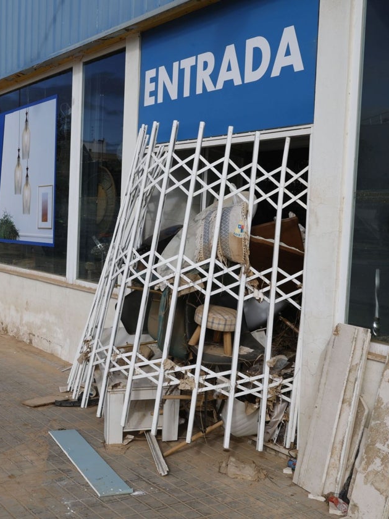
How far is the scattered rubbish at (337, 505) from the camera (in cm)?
372.3
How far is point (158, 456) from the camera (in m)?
4.465
